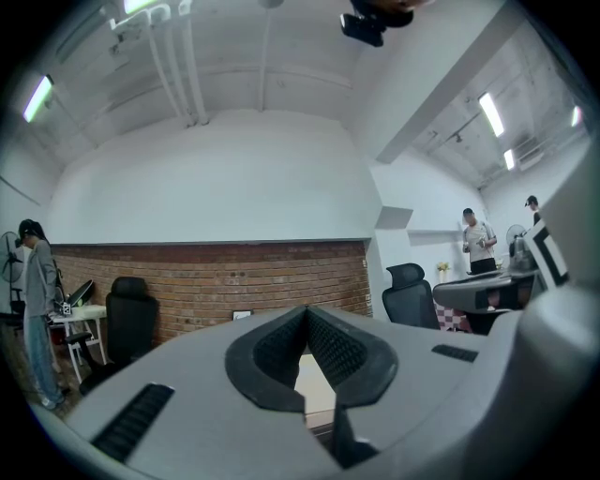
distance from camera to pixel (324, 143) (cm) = 134.5
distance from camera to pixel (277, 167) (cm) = 113.5
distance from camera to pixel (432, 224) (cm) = 131.2
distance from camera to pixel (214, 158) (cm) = 103.9
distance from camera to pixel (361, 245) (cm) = 125.2
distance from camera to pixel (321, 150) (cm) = 129.9
